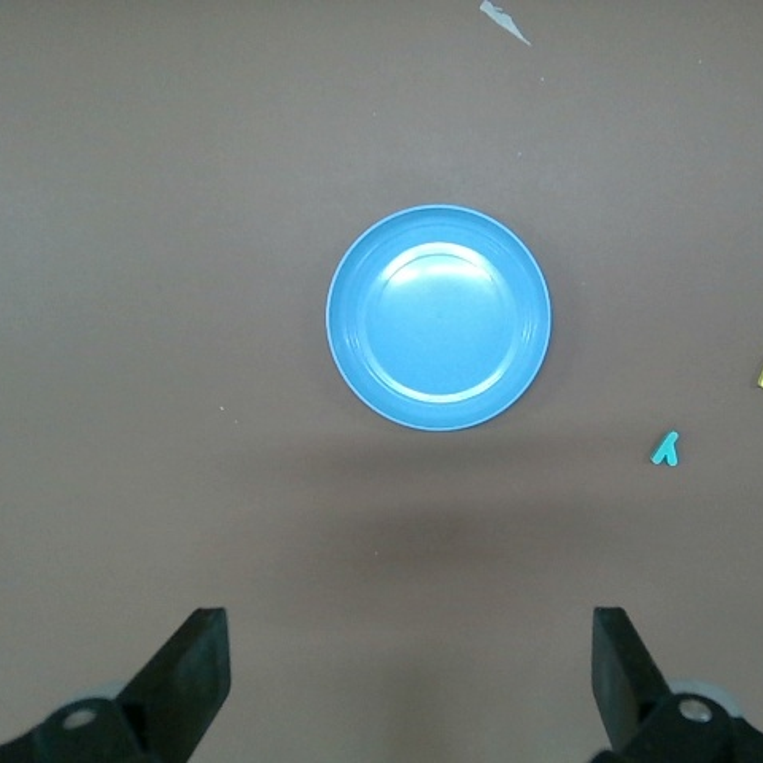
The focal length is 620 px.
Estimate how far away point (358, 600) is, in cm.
60.3
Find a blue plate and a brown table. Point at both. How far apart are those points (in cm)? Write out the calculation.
Blue plate: pixel (366, 374), depth ≈ 56.0 cm
Brown table: pixel (129, 398), depth ≈ 58.0 cm
Offset across the image ≈ 22.9 cm
Depth offset = 58.0 − 56.0 = 2.0 cm
Straight-line distance = √(offset across the image² + depth offset²) = √(22.9² + 2.0²) = 23.0 cm
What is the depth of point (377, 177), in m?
0.548
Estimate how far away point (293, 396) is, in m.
0.577
